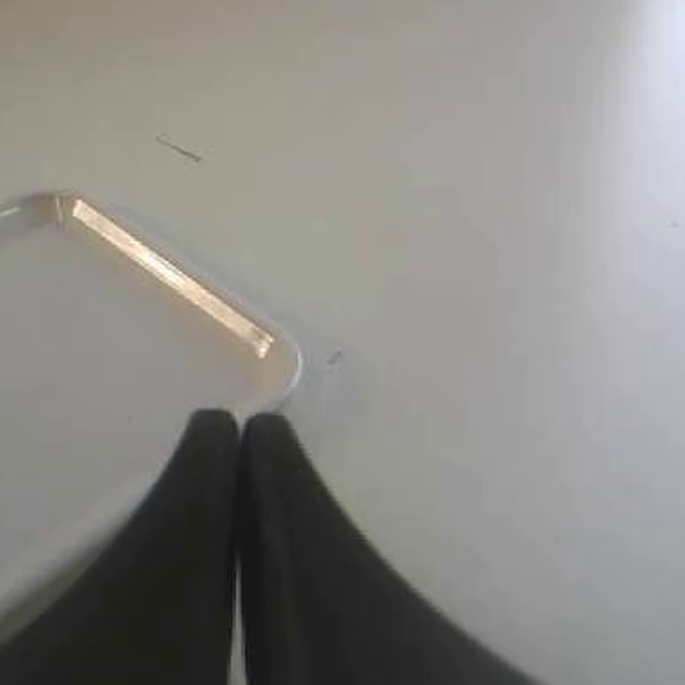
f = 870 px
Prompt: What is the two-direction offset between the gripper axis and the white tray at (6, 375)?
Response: The gripper should go 9.0 cm to the left and 10.3 cm down.

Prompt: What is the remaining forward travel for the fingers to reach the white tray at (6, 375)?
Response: 20.8 cm more.

